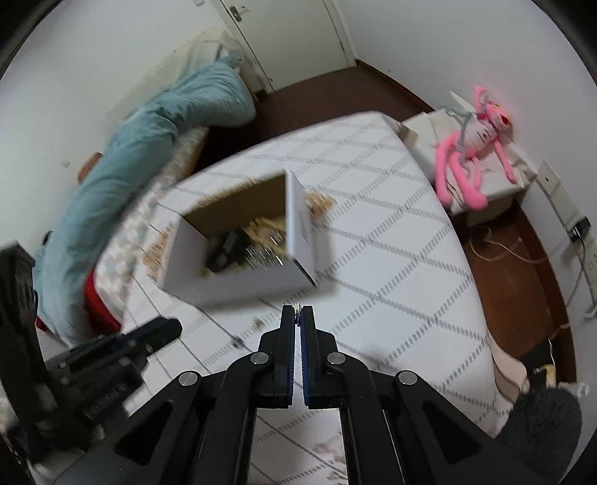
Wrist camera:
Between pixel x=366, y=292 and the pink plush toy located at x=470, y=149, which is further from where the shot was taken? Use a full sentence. Between the pink plush toy located at x=470, y=149 and pixel x=366, y=292, the one lying at greater depth is the pink plush toy located at x=470, y=149.
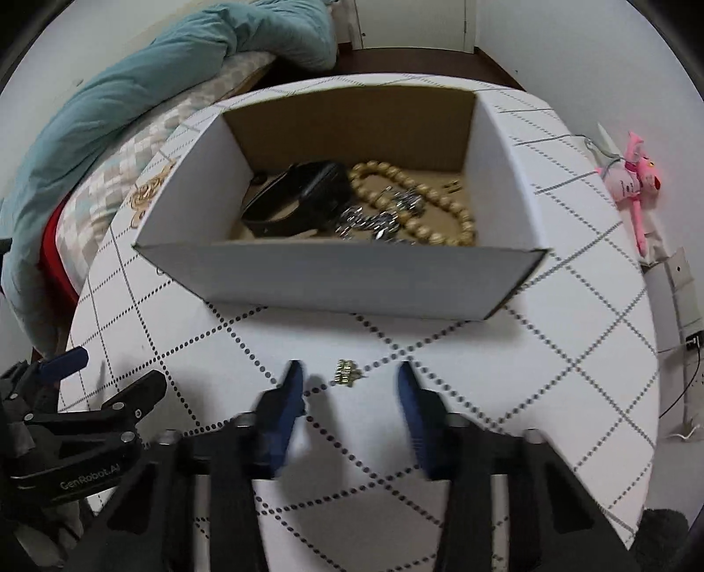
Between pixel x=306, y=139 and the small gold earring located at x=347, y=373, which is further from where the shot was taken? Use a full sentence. Between the small gold earring located at x=347, y=373 and pixel x=306, y=139, the one lying at greater depth is pixel x=306, y=139.
